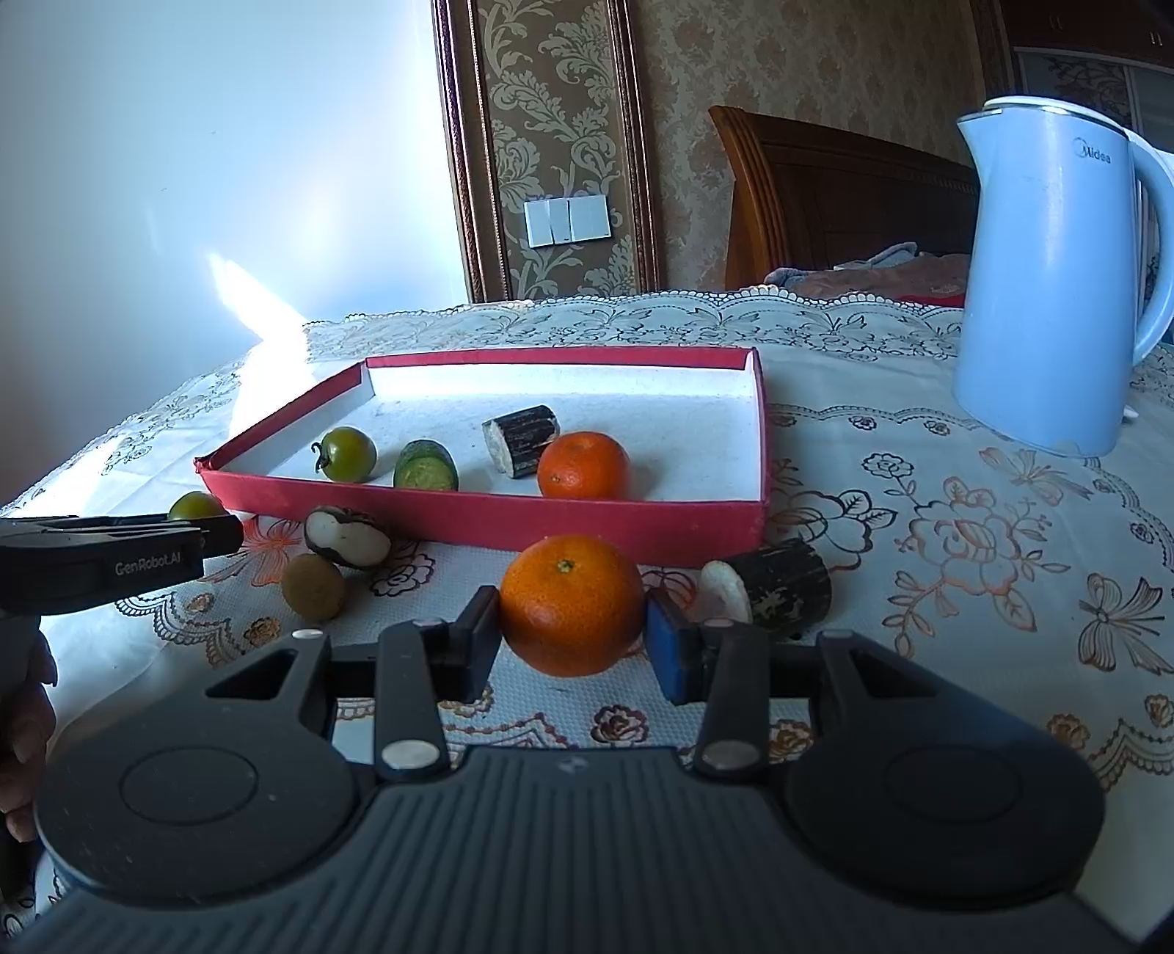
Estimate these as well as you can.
To be at the orange near column 572, row 594, must the light blue electric kettle go farther from the camera or closer to it?
Answer: closer
In the displayed image, does the orange near column 572, row 594 lie down or up relative to the box near column 687, row 412?
Answer: down
From the camera's view, to reach the box near column 687, row 412, which way must the light blue electric kettle travel horizontally?
Answer: left
Is the orange near column 572, row 594 too wide to fit between the fingers when they open to 0.8 inches? Yes or no?
Answer: yes
Seen from the camera, does the box near column 687, row 412 appear farther or closer than the orange near column 572, row 594?
Answer: farther
